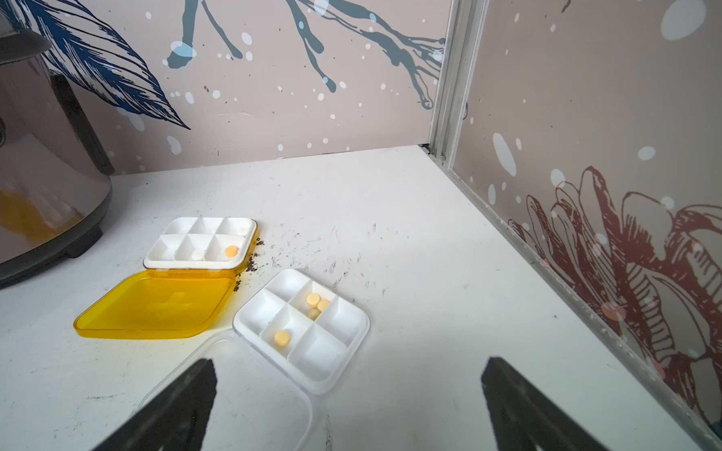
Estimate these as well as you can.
Measured from the camera, the closer of point (x=453, y=140) and point (x=279, y=181) is point (x=279, y=181).
Measured from the camera, the closer of point (x=564, y=307) and point (x=525, y=365) is point (x=525, y=365).
Measured from the camera, the closer of the orange-lidded pillbox near (x=201, y=244) and point (x=312, y=16) is the orange-lidded pillbox near (x=201, y=244).
